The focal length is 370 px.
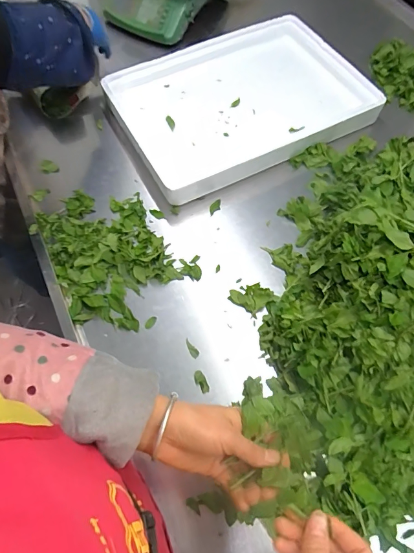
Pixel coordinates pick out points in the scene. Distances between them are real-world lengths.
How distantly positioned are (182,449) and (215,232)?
0.42m

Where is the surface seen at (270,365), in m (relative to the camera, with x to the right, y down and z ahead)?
(0.099, 0.140, 0.575)

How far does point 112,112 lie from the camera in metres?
0.82

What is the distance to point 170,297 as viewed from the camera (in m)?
0.62

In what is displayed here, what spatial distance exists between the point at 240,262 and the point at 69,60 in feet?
1.50

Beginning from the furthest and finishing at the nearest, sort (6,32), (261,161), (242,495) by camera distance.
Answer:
1. (261,161)
2. (6,32)
3. (242,495)

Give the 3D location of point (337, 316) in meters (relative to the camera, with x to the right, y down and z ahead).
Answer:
(0.190, 0.058, 0.529)

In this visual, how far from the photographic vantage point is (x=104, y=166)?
75.0 centimetres

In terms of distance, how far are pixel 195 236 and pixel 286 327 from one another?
0.800ft

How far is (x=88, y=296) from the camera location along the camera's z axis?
0.61 metres

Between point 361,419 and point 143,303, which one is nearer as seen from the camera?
point 361,419

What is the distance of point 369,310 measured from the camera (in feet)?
1.63

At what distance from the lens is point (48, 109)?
787 millimetres

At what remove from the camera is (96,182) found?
730 millimetres

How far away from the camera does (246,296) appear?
610 millimetres

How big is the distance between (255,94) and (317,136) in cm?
18.8

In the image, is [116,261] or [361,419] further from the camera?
[116,261]

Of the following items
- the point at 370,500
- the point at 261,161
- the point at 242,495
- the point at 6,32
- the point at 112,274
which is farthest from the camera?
the point at 261,161

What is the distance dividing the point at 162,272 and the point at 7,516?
48.8cm

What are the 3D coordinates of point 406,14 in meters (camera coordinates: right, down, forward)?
(0.807, -1.058, 1.479)

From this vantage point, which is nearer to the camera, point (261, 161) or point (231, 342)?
point (231, 342)

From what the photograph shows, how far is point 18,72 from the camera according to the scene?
559mm

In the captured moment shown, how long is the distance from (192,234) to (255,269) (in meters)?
0.14
